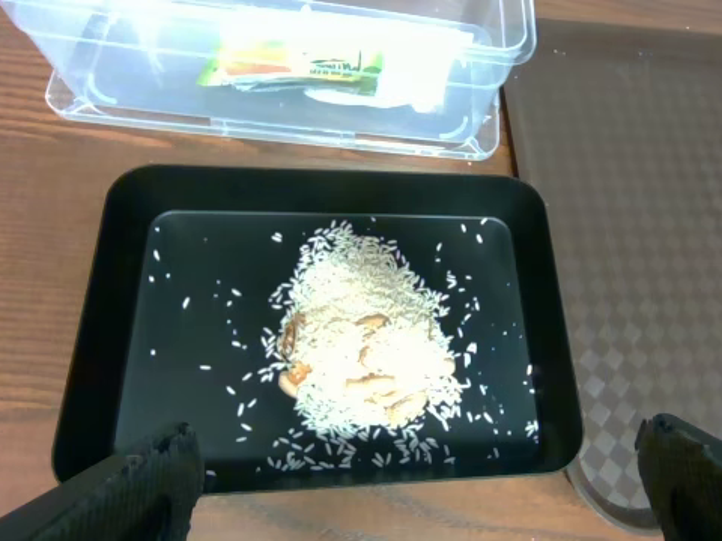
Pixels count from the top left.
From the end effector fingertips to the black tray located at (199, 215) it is 282 mm.
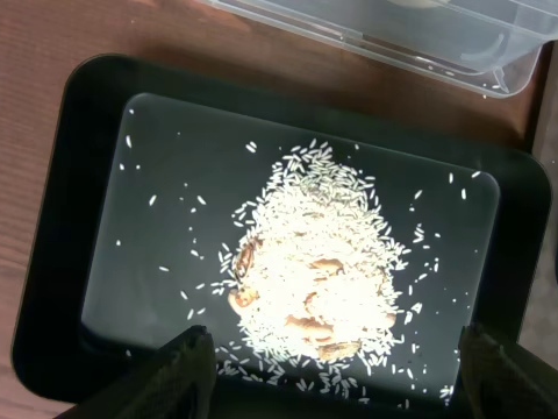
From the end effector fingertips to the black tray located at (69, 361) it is 213 mm.
